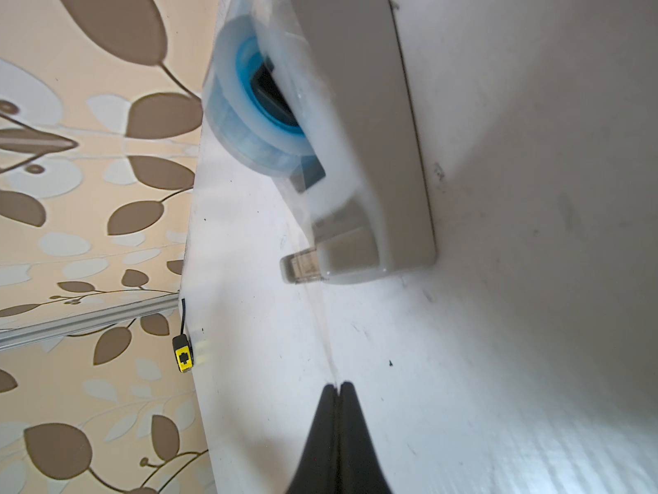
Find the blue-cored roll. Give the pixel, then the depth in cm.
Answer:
[253,111], 9.2 cm

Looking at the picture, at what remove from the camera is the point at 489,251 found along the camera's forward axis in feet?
0.30

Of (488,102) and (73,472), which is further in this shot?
(73,472)

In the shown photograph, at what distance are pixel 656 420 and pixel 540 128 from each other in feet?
0.24

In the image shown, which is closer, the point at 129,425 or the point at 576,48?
the point at 576,48

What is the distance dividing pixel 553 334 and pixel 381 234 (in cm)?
5.7

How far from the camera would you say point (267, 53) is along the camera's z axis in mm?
90

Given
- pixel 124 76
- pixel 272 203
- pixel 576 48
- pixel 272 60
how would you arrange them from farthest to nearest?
pixel 124 76 → pixel 272 203 → pixel 272 60 → pixel 576 48

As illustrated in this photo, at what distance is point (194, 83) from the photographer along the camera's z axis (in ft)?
1.11

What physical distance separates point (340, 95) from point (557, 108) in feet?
0.20

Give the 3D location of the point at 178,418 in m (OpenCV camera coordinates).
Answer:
(-0.412, 0.436, 0.775)

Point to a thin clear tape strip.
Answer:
(321, 333)

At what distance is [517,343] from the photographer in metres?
0.09

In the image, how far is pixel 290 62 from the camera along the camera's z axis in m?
0.09

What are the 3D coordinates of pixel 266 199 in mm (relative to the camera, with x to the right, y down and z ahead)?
(-50, -36, 226)

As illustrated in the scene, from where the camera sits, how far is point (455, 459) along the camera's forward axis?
11.4cm

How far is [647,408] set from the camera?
0.07m

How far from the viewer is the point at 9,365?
67.4 centimetres
